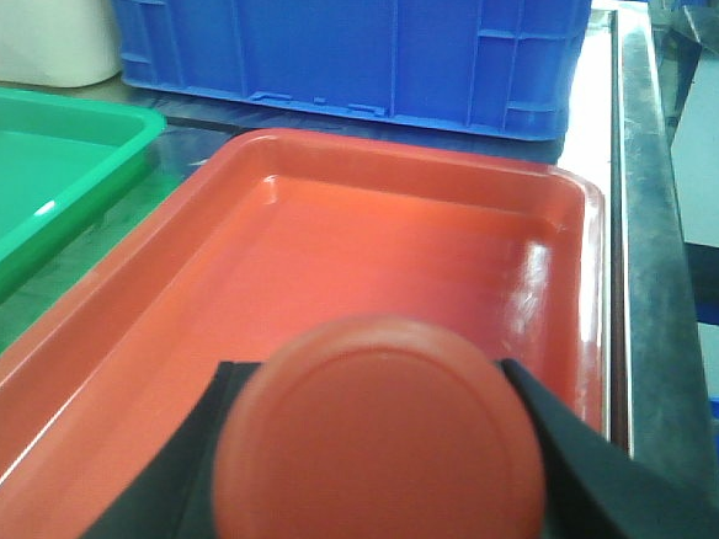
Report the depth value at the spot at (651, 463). 24.7 centimeters.
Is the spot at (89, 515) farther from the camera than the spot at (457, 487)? Yep.
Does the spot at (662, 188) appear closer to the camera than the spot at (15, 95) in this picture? Yep.
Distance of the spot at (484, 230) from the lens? 39.8 centimeters.
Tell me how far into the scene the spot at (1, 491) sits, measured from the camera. 26.5 centimeters.
